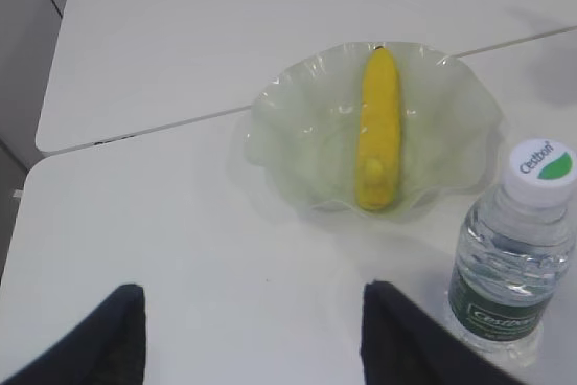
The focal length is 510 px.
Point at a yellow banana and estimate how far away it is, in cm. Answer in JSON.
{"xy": [378, 151], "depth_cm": 44.4}
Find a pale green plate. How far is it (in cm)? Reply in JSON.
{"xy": [301, 138], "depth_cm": 51.8}
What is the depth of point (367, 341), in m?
0.114
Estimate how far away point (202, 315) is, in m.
0.432
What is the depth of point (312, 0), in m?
0.682
